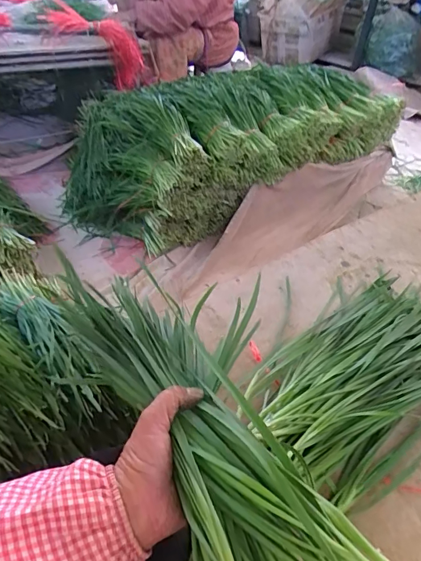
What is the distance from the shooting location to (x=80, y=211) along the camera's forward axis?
141.4 centimetres

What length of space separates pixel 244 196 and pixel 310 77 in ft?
1.81

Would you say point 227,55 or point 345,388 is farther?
point 227,55

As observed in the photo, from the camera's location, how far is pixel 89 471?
304 millimetres

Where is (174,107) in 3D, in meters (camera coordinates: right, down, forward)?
(-0.111, -0.533, 1.292)

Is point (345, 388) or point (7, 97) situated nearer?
point (345, 388)

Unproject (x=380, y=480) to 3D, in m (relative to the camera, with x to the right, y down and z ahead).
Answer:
(0.171, 0.201, 0.421)

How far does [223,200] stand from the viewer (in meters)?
1.32

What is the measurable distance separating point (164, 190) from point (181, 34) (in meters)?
0.89

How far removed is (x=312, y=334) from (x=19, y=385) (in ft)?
1.49

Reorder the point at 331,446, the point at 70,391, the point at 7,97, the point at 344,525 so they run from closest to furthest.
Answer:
the point at 344,525 → the point at 331,446 → the point at 70,391 → the point at 7,97

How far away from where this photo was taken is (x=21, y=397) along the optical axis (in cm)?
65.1

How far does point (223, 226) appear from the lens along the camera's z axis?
139.1cm

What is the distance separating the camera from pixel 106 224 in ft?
4.48

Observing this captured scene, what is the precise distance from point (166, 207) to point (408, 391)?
0.88 metres

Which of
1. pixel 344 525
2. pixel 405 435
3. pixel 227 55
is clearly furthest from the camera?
pixel 227 55

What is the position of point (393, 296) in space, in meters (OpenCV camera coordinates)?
(0.278, 0.025, 0.636)

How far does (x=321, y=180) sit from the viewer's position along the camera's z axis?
57.94 inches

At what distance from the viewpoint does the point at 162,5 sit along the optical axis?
62.69 inches

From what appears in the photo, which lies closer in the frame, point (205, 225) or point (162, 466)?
point (162, 466)

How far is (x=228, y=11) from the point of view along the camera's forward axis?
186.3 cm

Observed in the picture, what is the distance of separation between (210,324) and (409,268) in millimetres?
373

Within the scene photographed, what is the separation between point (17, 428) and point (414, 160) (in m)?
2.03
